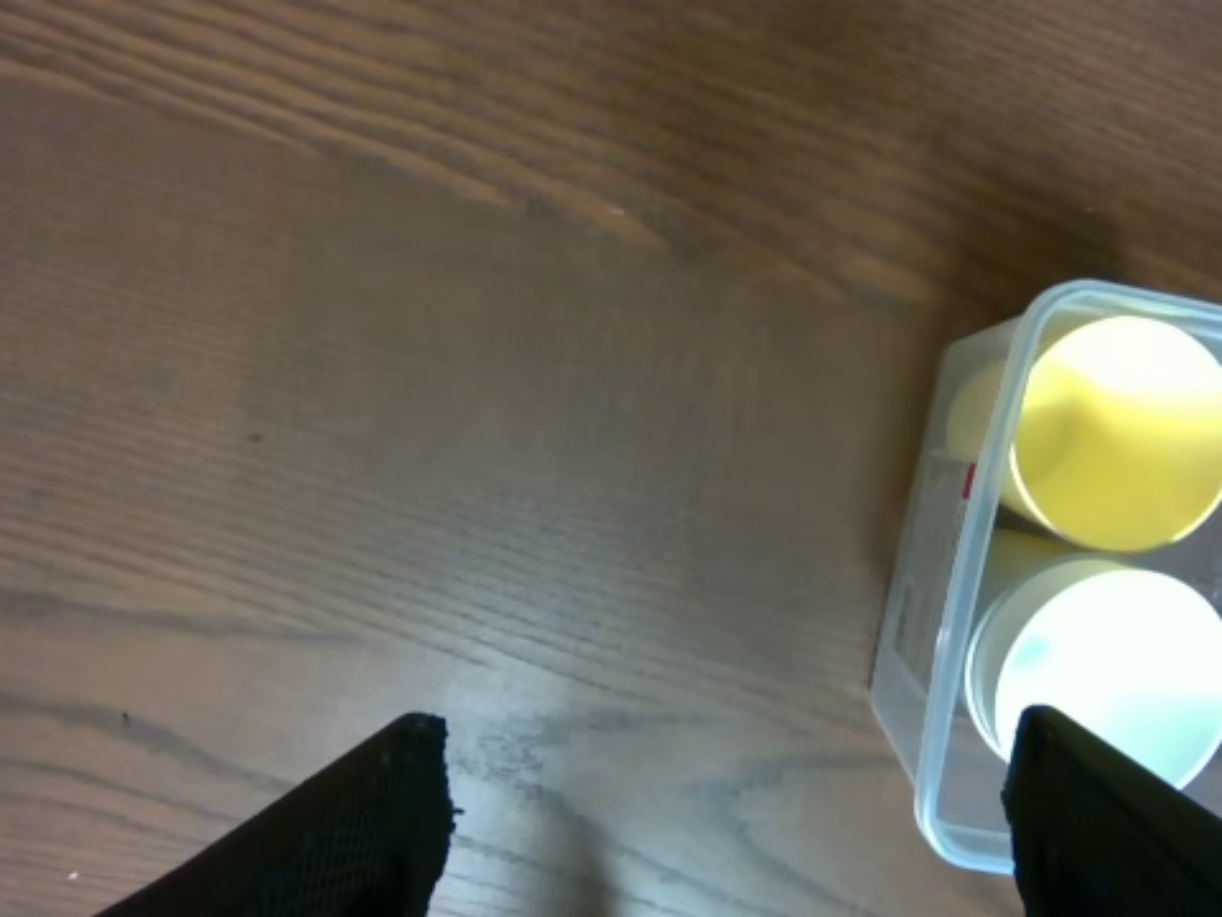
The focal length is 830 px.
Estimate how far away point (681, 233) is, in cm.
33.0
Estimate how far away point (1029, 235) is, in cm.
34.4
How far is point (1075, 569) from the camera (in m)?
0.254
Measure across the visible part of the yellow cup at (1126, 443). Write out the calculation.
Physical size ~ 7.6 cm
Edges: (1100, 550), (1157, 322)
Apparent size = sqrt((1157 - 1100)**2 + (550 - 322)**2) = 235 px
